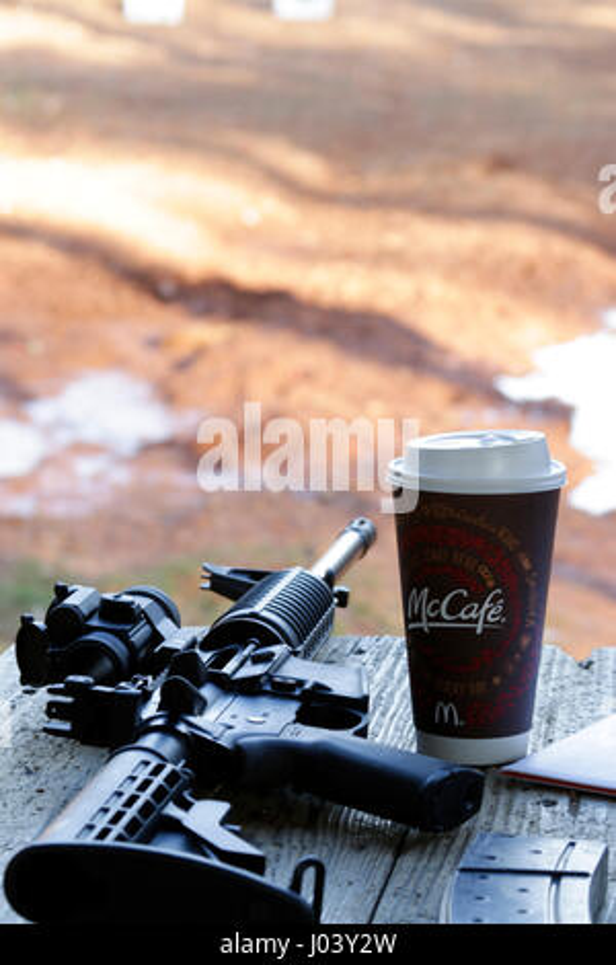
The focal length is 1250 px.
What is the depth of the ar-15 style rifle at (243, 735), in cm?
73.8
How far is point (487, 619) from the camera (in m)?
0.783
